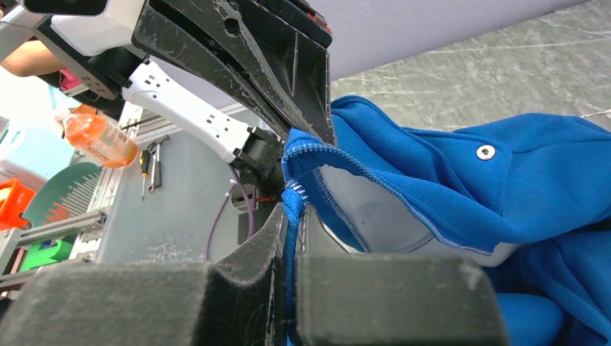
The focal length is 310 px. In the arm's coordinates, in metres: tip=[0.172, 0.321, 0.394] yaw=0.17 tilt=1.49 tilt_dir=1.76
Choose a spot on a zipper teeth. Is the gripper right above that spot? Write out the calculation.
Zipper teeth: at (306, 148)
Going straight down, the gripper lands at: (392, 332)
Offset right in the picture ≈ 0.012 m (measured in the arm's xy plane; from this camera angle, the point appears left of the landing spot)
Offset up in the picture ≈ 0.017 m
Picture right, in the arm's axes = (cos(yaw), sin(yaw)) = (cos(0.17), sin(0.17)) = (0.986, 0.169)
Picture up, in the arm's axes = (-sin(yaw), cos(yaw)) = (-0.169, 0.986)
Move = offset right × picture right + offset up × picture up = 0.012 × (0.986, 0.169) + 0.017 × (-0.169, 0.986) = (0.009, 0.019) m
Goal = tip + move = (0.172, 0.321) + (0.009, 0.019) = (0.181, 0.340) m
Length of the move = √(0.009² + 0.019²) = 0.021 m
Lined up (within 0.02 m)? 0.021 ≥ 0.02, so no
